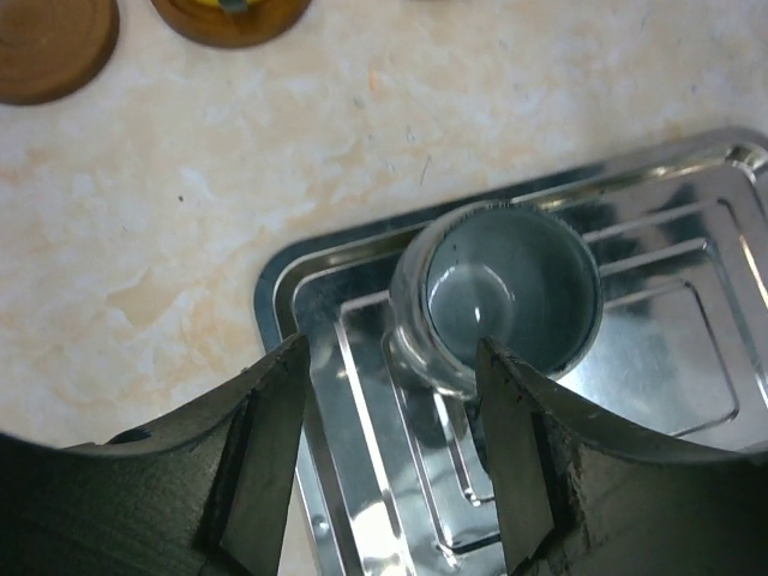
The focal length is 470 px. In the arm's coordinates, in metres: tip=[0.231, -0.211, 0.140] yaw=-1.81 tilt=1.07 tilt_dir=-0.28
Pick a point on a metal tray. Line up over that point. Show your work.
Metal tray: pixel (670, 215)
Going straight down, the gripper lands at: (380, 364)
Error right in the picture ≈ 0.185 m
Error up in the picture ≈ 0.094 m
Picture right, in the arm's axes = (cos(yaw), sin(yaw)) = (cos(-1.81), sin(-1.81)) = (-0.237, -0.972)
Picture up, in the arm's axes = (-sin(yaw), cos(yaw)) = (0.972, -0.237)
Move = error right × picture right + error up × picture up = 0.185 × (-0.237, -0.972) + 0.094 × (0.972, -0.237) = (0.048, -0.202) m
New position = tip + move = (0.231, -0.211) + (0.048, -0.202) = (0.279, -0.413) m
Distance to move = √(0.048² + (-0.202)²) = 0.208 m
Lined up before moving (within 0.02 m)? 0.208 ≥ 0.02, so no
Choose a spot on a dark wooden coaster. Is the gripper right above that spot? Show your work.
Dark wooden coaster: pixel (207, 24)
Going straight down, the gripper lands at: (380, 364)
Error right in the picture ≈ -0.108 m
Error up in the picture ≈ 0.205 m
Picture right, in the arm's axes = (cos(yaw), sin(yaw)) = (cos(-1.81), sin(-1.81)) = (-0.237, -0.972)
Picture up, in the arm's axes = (-sin(yaw), cos(yaw)) = (0.972, -0.237)
Move = error right × picture right + error up × picture up = -0.108 × (-0.237, -0.972) + 0.205 × (0.972, -0.237) = (0.225, 0.056) m
New position = tip + move = (0.231, -0.211) + (0.225, 0.056) = (0.456, -0.155) m
Distance to move = √(0.225² + 0.056²) = 0.232 m
Lined up (within 0.02 m)? 0.232 ≥ 0.02, so no
